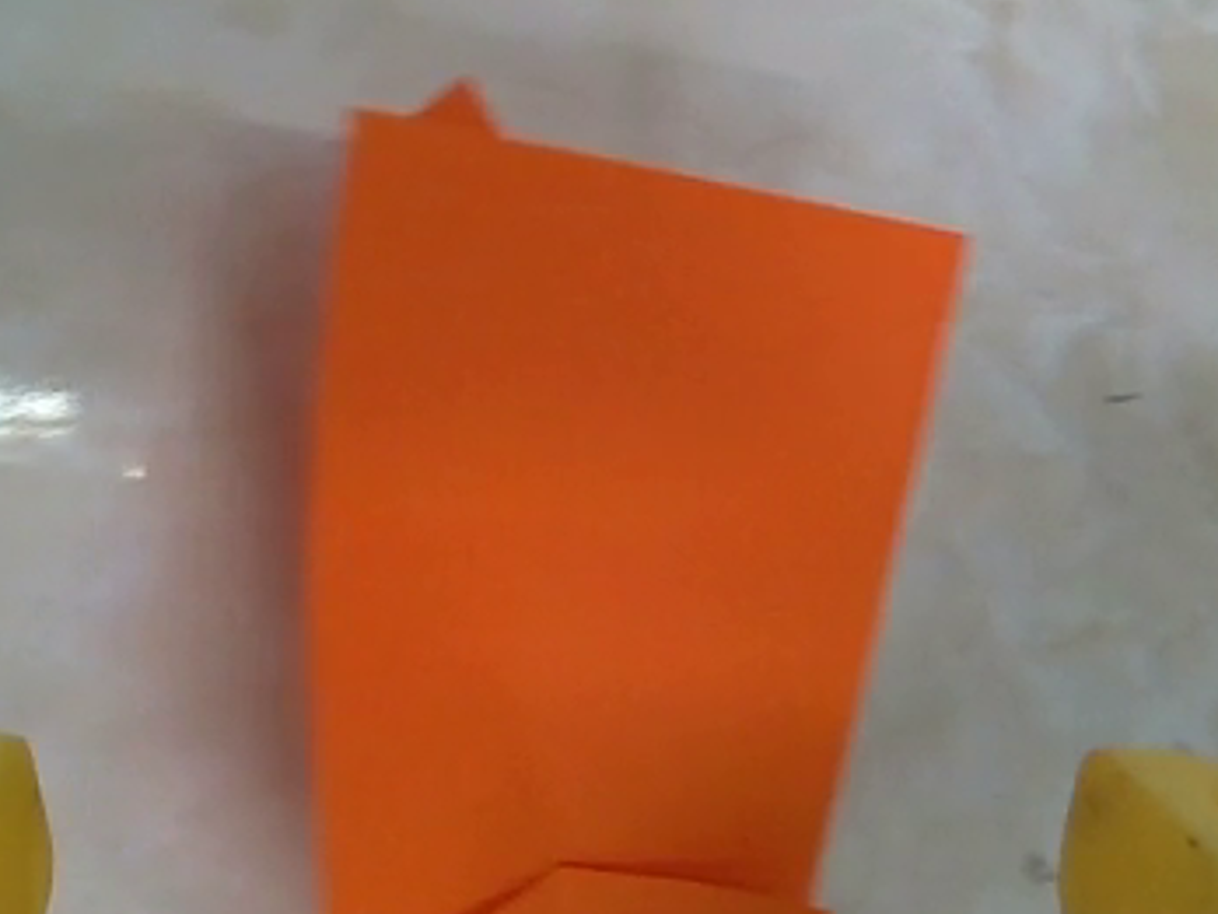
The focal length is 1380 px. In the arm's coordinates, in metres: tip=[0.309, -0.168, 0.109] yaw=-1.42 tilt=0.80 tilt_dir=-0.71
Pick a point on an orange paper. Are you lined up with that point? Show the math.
Orange paper: at (628, 390)
Going straight down, the gripper lands at: (83, 602)
Error right in the picture ≈ 0.049 m
Error up in the picture ≈ 0.027 m
Picture right, in the arm's axes = (cos(yaw), sin(yaw)) = (cos(-1.42), sin(-1.42)) = (0.150, -0.989)
Picture up, in the arm's axes = (-sin(yaw), cos(yaw)) = (0.989, 0.150)
Move = error right × picture right + error up × picture up = 0.049 × (0.150, -0.989) + 0.027 × (0.989, 0.150) = (0.034, -0.044) m
Target = tip + move = (0.309, -0.168) + (0.034, -0.044) = (0.343, -0.212) m
Length of the move = √(0.034² + (-0.044)²) = 0.056 m
Lined up (within 0.02 m)? 0.056 ≥ 0.02, so no
